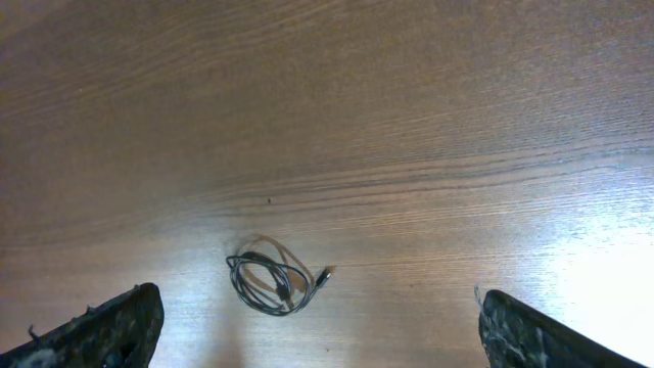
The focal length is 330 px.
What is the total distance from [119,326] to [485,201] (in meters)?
0.292

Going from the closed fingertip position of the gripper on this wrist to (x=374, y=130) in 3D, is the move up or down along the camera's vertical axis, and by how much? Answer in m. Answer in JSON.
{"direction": "up", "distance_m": 0.083}

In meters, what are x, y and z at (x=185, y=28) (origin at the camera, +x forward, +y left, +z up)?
(0.328, 0.138, 0.154)

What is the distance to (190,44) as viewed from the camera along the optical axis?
33.2 centimetres

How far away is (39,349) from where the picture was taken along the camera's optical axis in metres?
0.058

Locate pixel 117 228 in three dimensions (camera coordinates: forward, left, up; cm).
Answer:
(44.8, 28.2, -6.2)

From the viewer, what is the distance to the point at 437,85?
27.7cm

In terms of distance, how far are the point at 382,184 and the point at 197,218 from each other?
228mm

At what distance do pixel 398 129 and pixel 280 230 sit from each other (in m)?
0.169

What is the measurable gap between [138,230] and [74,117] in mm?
161

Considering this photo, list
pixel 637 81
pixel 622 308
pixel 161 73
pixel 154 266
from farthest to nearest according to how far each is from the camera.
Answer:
pixel 154 266
pixel 161 73
pixel 622 308
pixel 637 81

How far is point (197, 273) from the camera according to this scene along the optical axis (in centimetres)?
43.0

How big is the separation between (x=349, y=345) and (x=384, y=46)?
0.329 meters

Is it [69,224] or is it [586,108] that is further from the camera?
[69,224]

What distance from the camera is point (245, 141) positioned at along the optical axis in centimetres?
34.8

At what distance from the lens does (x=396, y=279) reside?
34.7 centimetres

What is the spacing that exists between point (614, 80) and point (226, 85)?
326 millimetres

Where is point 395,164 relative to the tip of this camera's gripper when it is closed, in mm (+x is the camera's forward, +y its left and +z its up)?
(213, -67, 53)

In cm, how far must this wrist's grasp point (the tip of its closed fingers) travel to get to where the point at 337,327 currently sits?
32.6

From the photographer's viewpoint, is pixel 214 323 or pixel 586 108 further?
pixel 214 323

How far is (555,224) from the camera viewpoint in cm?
28.4

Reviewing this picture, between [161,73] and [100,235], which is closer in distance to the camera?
[161,73]

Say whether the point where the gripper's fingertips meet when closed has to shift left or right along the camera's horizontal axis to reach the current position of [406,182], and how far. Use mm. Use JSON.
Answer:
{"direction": "right", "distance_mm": 77}

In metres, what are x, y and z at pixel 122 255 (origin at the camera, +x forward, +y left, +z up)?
(0.463, 0.284, -0.101)

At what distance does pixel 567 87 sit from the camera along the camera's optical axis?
0.822 ft

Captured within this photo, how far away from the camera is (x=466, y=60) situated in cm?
26.5

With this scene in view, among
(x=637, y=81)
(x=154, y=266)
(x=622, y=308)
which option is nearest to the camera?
(x=637, y=81)
